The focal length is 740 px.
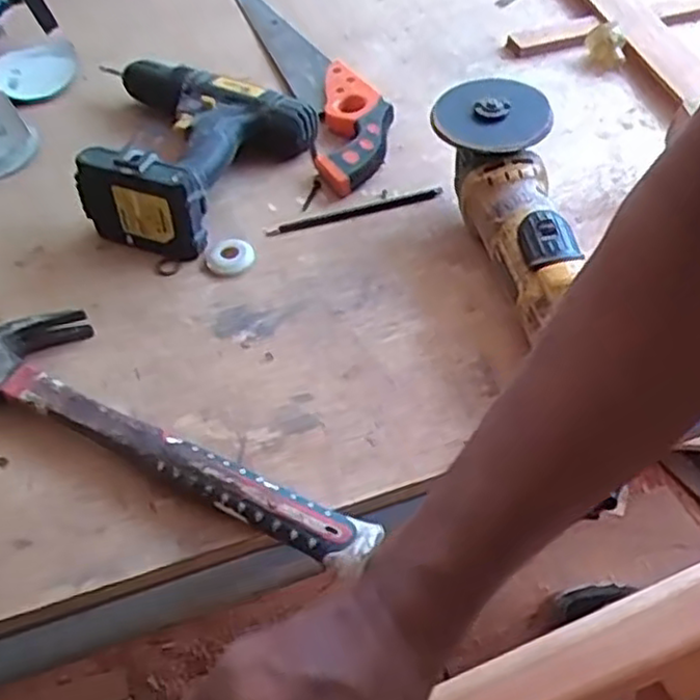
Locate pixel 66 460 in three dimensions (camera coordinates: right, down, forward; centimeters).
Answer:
(-18.9, 7.4, 49.6)

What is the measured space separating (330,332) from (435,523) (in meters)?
0.260

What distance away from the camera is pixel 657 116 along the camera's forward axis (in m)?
0.729

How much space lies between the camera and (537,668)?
449 mm

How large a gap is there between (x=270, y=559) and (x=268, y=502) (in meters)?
0.055

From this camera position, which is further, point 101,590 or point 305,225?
point 305,225

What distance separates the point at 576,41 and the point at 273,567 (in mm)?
642

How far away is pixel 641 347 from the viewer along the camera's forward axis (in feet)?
1.016

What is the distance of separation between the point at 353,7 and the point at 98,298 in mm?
545

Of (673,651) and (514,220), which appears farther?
(514,220)

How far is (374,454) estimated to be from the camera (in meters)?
0.497

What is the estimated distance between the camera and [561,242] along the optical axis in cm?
51.5

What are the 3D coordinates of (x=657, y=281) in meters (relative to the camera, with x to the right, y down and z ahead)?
(0.126, -0.028, 0.304)

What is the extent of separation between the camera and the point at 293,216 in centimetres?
65.3

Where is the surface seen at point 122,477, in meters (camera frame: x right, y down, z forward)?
(-0.149, 0.083, 0.484)

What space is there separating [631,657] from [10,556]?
0.385 meters

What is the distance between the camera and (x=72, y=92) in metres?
0.757

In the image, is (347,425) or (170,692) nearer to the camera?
(347,425)

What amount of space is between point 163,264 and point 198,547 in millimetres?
255

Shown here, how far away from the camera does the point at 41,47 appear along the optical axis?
828 millimetres

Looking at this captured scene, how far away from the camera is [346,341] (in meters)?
0.563

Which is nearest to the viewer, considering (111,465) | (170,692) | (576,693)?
(576,693)

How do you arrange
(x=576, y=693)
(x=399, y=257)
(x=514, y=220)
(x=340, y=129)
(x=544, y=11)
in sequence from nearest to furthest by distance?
(x=576, y=693), (x=514, y=220), (x=399, y=257), (x=340, y=129), (x=544, y=11)
